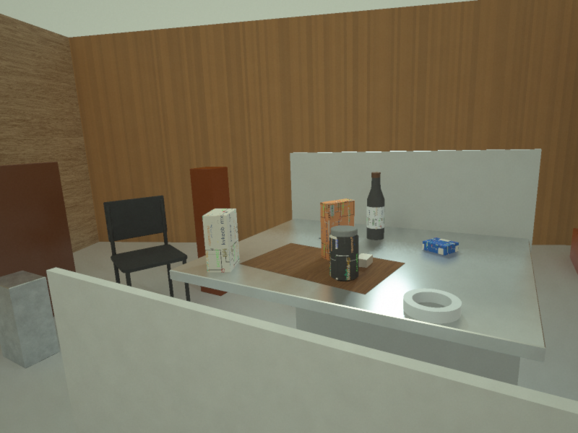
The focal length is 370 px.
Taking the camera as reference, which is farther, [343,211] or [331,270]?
[343,211]

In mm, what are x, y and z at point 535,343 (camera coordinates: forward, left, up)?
(631, -418, -216)

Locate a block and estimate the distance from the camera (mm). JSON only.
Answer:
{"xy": [365, 260], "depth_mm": 1012}

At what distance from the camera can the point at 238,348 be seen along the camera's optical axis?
0.54m

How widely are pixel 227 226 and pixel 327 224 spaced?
28.6 centimetres

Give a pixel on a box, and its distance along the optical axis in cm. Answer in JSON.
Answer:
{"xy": [221, 239], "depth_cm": 100.5}

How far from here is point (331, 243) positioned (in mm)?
923

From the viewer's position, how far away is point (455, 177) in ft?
4.28

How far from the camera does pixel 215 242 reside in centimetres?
100.8

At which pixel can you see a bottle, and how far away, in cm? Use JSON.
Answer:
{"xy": [376, 209], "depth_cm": 126.0}

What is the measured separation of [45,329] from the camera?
2221mm

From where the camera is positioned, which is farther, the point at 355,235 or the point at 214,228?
the point at 214,228

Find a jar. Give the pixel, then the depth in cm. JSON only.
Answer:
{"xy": [344, 252], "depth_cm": 90.5}

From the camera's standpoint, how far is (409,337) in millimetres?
1511

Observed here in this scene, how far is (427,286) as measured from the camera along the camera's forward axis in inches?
34.75

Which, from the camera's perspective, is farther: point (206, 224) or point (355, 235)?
point (206, 224)

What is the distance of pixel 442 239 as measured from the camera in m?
1.16

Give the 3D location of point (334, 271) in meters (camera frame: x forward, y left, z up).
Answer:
(0.928, -0.113, -0.138)

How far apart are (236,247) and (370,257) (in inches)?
15.12

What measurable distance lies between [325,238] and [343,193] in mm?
487

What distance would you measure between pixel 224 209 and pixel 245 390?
605mm
